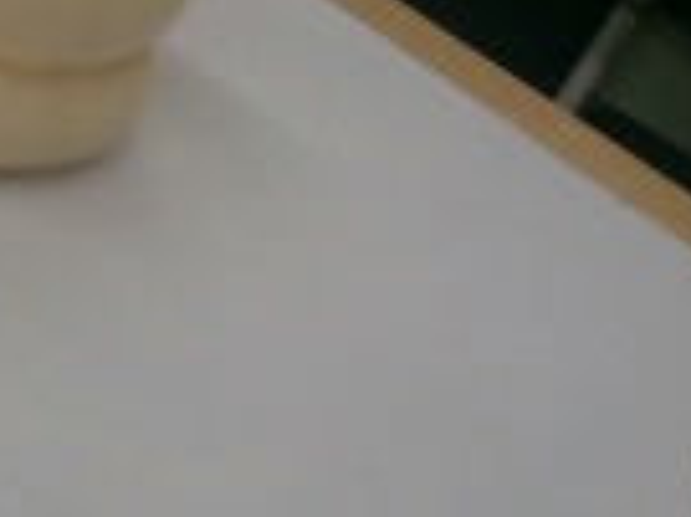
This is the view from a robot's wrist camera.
Can you tell if the point at column 314, row 43 is more than 300 mm away from the camera? (yes/no)
Answer:
yes
Is the point at column 422, row 171 more in the foreground than the point at column 299, row 335? (yes/no)
Answer:
no
Between the point at column 130, row 309 and the point at column 299, row 335, what's the distance?
Answer:
47 mm
What's the z-distance of the point at column 130, row 309 from the camera?
Answer:
273 mm
In the actual world, the point at column 422, row 171 is how far from the point at column 130, row 110?
Answer:
125 mm
Any idea how far the point at column 43, row 238 is from the point at column 314, row 43?
Answer:
192 mm
